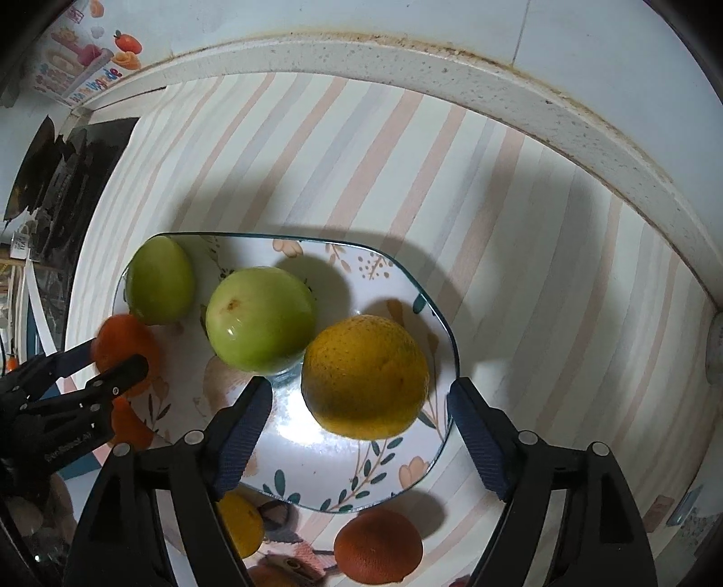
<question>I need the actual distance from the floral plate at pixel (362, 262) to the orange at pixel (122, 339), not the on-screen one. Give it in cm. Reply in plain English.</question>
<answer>Best guess: 17.1 cm.</answer>
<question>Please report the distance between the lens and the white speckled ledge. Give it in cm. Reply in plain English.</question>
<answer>That's 11.9 cm.</answer>
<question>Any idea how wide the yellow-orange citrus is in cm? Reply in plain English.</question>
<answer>Roughly 5.2 cm.</answer>
